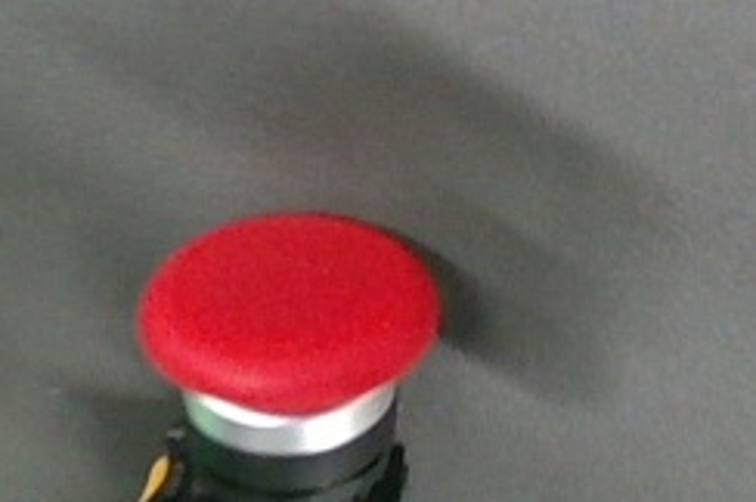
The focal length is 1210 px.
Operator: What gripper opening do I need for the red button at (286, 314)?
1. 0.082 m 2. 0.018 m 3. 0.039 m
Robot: 3
